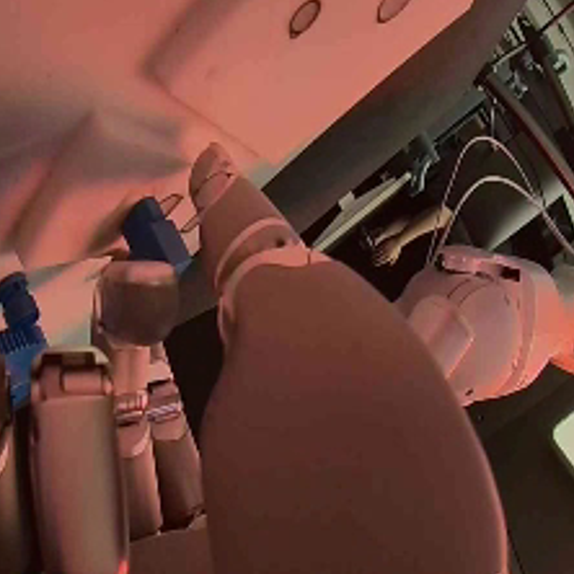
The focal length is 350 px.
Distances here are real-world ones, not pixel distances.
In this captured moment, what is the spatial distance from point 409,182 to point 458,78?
3.497 ft

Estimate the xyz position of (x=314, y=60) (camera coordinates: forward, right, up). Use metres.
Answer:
(0.127, 0.013, 0.070)

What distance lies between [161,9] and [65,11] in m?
0.02

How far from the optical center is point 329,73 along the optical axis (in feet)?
0.48

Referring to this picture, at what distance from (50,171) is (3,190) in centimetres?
1.4

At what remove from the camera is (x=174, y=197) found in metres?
0.14

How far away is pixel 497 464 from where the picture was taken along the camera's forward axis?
6.706ft

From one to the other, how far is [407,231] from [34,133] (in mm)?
1823

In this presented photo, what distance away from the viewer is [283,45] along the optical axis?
0.340 feet

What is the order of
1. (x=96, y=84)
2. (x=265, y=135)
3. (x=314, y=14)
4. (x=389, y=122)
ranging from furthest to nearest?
(x=389, y=122)
(x=265, y=135)
(x=314, y=14)
(x=96, y=84)

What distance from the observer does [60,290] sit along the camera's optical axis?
0.14 metres

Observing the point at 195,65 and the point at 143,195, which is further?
the point at 143,195

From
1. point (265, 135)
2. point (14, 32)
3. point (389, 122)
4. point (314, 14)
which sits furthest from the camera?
point (389, 122)

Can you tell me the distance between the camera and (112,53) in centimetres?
6.9

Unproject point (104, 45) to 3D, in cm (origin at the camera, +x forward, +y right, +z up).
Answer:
(6.6, -3.9, 4.6)

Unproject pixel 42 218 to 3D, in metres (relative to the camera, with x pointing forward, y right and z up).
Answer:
(0.087, -0.072, 0.018)

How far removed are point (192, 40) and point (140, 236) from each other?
0.06 metres

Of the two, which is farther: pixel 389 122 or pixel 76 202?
pixel 389 122

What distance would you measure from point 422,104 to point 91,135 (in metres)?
0.40

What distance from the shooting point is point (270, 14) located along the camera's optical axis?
8.7 centimetres

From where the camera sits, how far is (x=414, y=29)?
0.546 ft

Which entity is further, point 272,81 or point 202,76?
point 272,81

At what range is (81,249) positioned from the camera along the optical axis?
114 millimetres
